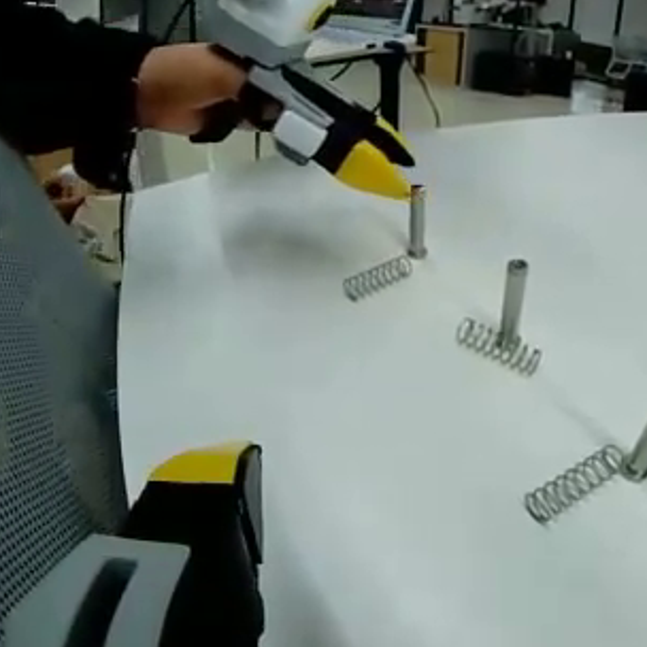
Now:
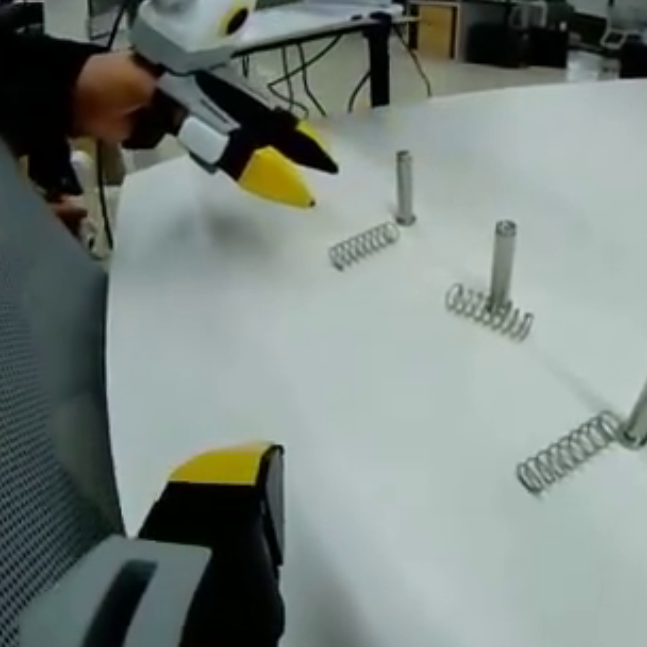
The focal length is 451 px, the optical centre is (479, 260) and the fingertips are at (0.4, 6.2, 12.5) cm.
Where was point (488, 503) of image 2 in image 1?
[492, 534]
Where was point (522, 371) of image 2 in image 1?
[529, 406]
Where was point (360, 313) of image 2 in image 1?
[370, 344]
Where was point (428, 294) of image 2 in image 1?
[439, 328]
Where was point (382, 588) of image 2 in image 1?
[383, 613]
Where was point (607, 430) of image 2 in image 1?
[611, 463]
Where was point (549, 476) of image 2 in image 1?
[556, 506]
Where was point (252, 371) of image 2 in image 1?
[263, 395]
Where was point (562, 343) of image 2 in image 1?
[569, 377]
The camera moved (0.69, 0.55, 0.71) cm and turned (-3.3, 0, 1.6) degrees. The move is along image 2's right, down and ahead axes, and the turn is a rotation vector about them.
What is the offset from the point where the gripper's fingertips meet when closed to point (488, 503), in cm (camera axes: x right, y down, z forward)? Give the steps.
In image 1: (492, 534)
Lens distortion: too large to triangulate
Estimated depth ≈ 16.9 cm
Right of the camera ≈ 0.4 cm
Down from the camera ≈ 10.1 cm
From the fingertips = (right, down, depth) - fingertips = (0.4, 10.1, 16.9) - (0.4, 6.2, 12.5) = (0.0, 3.9, 4.4) cm
Between the fingers? no
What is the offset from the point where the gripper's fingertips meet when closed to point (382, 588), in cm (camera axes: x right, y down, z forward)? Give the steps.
In image 1: (383, 613)
Lens distortion: too large to triangulate
Estimated depth ≈ 13.4 cm
Right of the camera ≈ -3.7 cm
Down from the camera ≈ 12.3 cm
From the fingertips = (right, down, depth) - fingertips = (-3.7, 12.3, 13.4) - (0.4, 6.2, 12.5) = (-4.1, 6.1, 0.9) cm
Between the fingers? no
